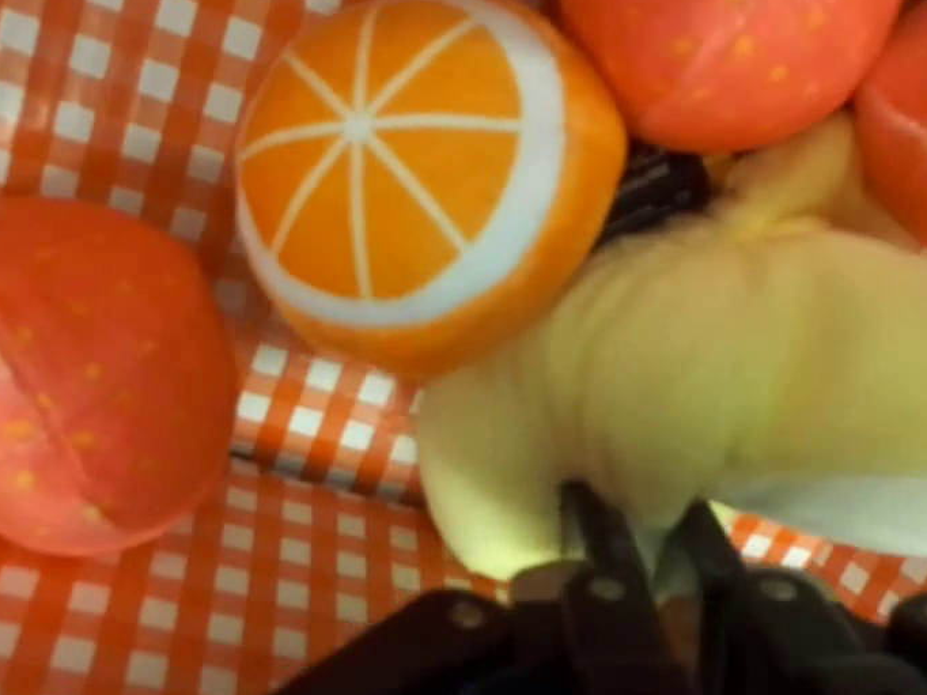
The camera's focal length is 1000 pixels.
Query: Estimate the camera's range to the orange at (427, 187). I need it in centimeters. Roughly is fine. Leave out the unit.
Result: 13
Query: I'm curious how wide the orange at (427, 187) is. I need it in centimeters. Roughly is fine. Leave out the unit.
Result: 6
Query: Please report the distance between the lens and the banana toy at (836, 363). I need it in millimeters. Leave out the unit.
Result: 145
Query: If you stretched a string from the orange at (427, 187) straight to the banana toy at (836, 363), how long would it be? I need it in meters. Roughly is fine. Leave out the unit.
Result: 0.06
